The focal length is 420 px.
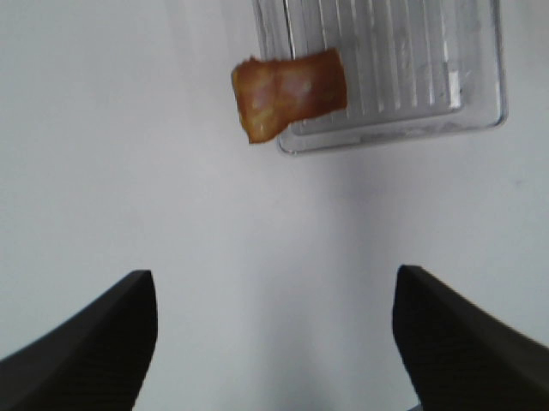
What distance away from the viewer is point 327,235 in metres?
0.316

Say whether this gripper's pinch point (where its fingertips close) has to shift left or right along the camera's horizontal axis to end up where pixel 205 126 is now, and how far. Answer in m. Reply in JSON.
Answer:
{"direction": "left", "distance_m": 0.049}

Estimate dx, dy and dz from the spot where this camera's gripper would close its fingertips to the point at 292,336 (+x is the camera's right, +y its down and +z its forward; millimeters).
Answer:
(15, 87, 214)

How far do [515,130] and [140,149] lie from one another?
0.264 m

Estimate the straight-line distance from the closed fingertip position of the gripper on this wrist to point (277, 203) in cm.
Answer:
19.4

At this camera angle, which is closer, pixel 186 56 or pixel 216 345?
pixel 186 56

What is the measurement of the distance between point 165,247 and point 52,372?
0.859 ft

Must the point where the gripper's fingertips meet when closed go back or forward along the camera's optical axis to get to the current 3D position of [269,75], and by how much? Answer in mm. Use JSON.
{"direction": "forward", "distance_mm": 119}

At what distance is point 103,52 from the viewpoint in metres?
0.301

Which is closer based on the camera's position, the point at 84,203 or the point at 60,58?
the point at 60,58

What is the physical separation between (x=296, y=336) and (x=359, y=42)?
225mm

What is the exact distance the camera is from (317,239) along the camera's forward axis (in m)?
0.317

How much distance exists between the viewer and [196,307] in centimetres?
33.6

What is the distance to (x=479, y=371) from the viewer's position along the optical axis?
77mm

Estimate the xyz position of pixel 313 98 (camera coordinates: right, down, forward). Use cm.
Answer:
(2.8, -6.1, 29.0)

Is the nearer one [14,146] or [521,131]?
[521,131]

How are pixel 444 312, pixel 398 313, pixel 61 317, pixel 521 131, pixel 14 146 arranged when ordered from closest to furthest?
1. pixel 444 312
2. pixel 398 313
3. pixel 521 131
4. pixel 14 146
5. pixel 61 317

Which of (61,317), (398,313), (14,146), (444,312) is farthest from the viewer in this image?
(61,317)

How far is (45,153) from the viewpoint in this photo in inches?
12.56

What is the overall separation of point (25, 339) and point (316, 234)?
10.14 inches

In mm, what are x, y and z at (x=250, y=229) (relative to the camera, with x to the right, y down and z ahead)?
(-17, 33, 319)

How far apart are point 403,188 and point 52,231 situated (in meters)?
0.268

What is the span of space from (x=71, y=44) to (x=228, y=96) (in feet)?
0.381

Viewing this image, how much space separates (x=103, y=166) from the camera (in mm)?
318

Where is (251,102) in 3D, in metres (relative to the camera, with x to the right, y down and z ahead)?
(-0.011, -0.043, 0.217)

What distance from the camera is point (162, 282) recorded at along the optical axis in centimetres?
33.3

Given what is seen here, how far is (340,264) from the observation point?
32.0 cm
